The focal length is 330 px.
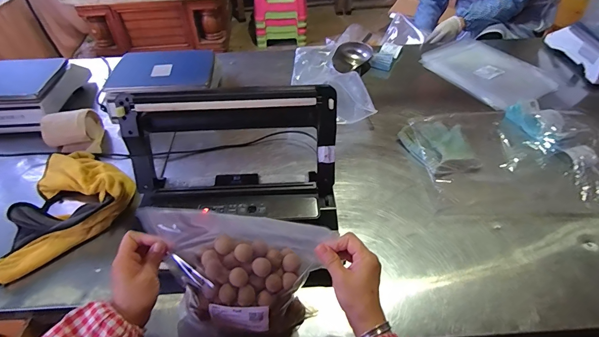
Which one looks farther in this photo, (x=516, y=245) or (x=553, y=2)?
(x=553, y=2)

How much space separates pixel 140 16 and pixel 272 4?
32.80 inches

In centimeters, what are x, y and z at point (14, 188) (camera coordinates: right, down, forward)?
(-66.3, 4.6, 76.6)

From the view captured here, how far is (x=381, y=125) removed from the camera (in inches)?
35.81

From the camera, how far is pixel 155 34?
2095 millimetres

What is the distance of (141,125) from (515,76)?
1.087 meters

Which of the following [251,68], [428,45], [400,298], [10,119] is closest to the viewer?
[400,298]

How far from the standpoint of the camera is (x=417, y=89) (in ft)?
3.716

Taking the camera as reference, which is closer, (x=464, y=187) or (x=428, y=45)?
(x=464, y=187)

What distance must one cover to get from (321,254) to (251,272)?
99 millimetres

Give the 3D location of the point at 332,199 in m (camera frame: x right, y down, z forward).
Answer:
(0.065, 0.061, 0.665)

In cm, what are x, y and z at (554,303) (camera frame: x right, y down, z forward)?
(42.9, 22.6, 57.6)

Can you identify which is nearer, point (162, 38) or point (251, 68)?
point (251, 68)

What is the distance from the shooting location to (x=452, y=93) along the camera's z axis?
3.673 ft

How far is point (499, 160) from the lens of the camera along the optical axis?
2.593 feet

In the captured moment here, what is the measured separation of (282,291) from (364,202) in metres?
0.328

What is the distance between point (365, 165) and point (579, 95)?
818 mm

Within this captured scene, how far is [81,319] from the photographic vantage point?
1.225 feet

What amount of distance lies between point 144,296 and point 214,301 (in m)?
0.088

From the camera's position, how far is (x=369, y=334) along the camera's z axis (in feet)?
1.232

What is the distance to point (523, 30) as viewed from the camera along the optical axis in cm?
133.0

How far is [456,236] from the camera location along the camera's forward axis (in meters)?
0.669

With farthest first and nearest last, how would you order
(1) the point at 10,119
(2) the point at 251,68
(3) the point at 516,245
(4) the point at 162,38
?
(4) the point at 162,38, (2) the point at 251,68, (1) the point at 10,119, (3) the point at 516,245
